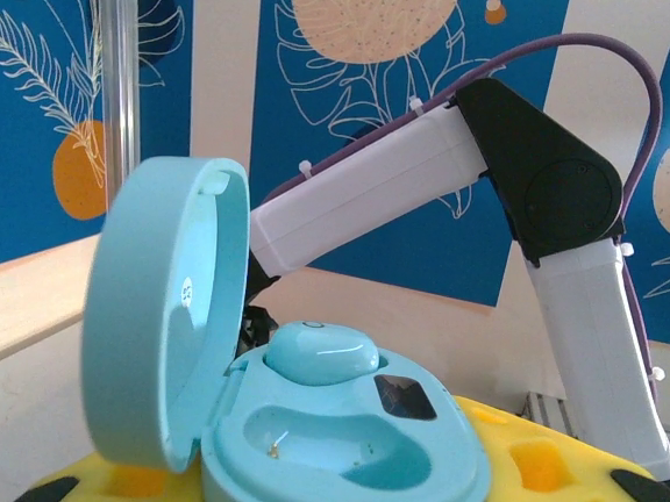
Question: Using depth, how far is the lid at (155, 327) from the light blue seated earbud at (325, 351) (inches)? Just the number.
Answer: 1.6

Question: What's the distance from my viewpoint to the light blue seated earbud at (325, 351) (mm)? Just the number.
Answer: 92

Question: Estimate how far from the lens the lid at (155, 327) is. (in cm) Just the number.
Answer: 5.9

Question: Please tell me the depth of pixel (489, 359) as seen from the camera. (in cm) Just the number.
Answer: 70.5

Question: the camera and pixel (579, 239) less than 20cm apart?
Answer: Nope.

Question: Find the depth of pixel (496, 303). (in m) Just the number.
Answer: 0.680

